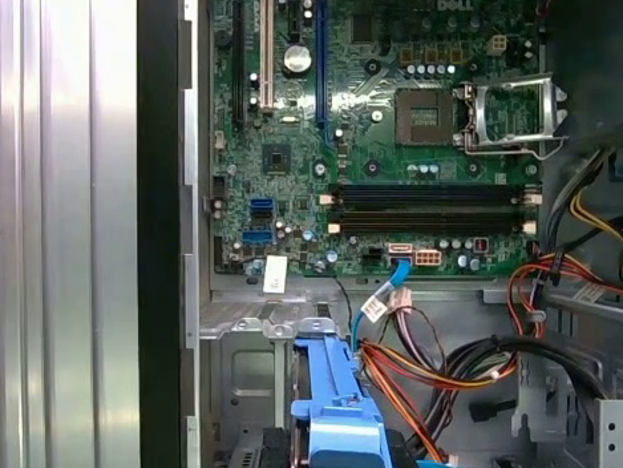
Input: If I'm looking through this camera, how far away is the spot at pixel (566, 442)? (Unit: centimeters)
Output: around 34.9 centimeters
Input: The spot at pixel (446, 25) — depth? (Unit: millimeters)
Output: around 394 millimeters
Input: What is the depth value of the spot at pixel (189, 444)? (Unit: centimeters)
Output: around 24.4 centimeters
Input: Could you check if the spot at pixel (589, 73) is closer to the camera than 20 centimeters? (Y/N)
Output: N
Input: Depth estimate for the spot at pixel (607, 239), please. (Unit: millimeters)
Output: around 403 millimeters
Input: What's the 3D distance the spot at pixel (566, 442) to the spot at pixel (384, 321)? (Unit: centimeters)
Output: around 14.7 centimeters
